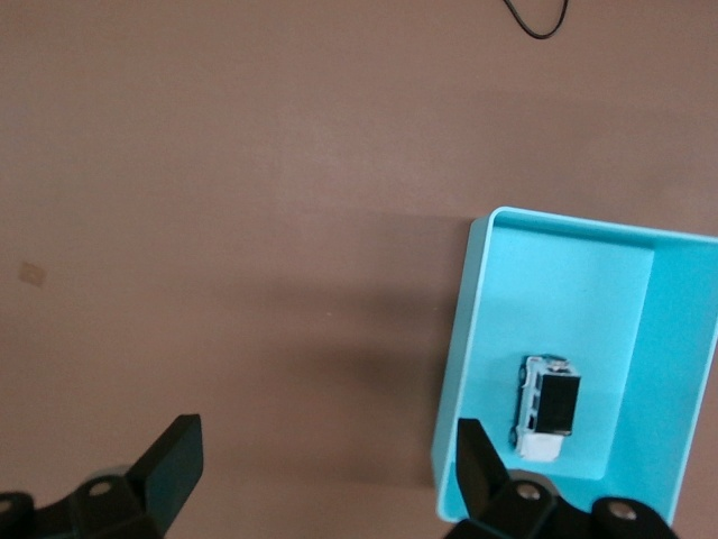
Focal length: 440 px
Query: Report the point-to-point distance between the spot at (671, 28) and the spot at (172, 429). (Unit: centimetres) A rough figure will do. Return JSON.
Result: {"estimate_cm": 62}
Query: Compare the depth of the spot at (531, 508) and the spot at (180, 20). Which is farther? Return JSON.
Result: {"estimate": "spot at (180, 20)"}
Query: What's the camera depth reading for the spot at (172, 429), in centimetres? A rough figure will do. Return JSON.
Result: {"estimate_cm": 14}
Query: Taking 85 centimetres as the threshold, is the spot at (426, 349) beyond it from the camera? Return JSON.
Result: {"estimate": false}
Query: Camera distance of the spot at (599, 316), in centimetres? A rough figure will do. Return JSON.
Result: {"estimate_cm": 52}
Query: What is the depth value of the spot at (375, 190), in centimetres? A rough figure will do. Return JSON.
Result: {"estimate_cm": 50}
